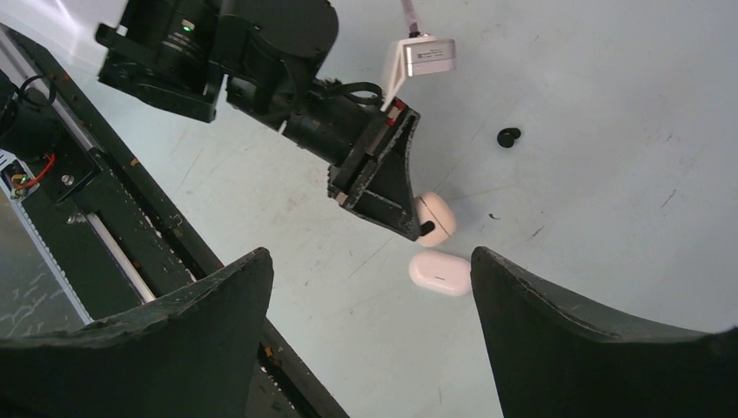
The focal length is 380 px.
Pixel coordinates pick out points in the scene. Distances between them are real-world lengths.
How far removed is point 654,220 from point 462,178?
199mm

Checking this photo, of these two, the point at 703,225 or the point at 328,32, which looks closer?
the point at 328,32

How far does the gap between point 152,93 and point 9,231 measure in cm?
40.5

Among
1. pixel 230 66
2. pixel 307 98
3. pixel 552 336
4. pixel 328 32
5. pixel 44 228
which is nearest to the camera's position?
pixel 552 336

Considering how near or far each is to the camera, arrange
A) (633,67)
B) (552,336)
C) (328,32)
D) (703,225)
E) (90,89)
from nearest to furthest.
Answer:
(552,336), (328,32), (703,225), (633,67), (90,89)

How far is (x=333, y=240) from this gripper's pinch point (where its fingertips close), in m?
0.28

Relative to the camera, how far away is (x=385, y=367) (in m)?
0.38

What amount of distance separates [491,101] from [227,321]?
1.381ft

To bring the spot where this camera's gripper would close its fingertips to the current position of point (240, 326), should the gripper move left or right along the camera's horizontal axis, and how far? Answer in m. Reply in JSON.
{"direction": "left", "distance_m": 0.039}

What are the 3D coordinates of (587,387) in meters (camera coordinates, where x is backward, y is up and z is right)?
(-0.068, -0.033, 0.040)

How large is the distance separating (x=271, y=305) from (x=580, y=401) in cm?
37.8

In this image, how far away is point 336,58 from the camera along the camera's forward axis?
1.629 ft

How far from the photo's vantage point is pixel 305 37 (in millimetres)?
228

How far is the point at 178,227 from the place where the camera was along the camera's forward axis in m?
0.46

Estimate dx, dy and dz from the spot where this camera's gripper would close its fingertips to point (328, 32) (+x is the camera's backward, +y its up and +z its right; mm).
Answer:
(-84, 129, -27)

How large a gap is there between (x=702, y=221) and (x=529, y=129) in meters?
0.19

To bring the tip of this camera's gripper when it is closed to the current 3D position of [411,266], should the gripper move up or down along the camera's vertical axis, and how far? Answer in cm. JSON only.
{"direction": "down", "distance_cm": 4.1}

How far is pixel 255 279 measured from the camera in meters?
0.13

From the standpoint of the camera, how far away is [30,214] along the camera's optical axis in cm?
48.6

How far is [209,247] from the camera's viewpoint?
442 mm

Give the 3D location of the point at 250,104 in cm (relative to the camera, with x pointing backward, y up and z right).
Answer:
(-28.8, 8.1, -9.4)

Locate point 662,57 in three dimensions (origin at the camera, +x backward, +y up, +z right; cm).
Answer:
(-43.4, 17.8, 34.0)

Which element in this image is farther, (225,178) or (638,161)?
(225,178)

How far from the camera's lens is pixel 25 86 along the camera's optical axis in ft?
1.68

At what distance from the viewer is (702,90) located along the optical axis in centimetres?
41.6

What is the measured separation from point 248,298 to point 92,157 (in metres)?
0.52

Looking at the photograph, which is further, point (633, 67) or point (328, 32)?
point (633, 67)
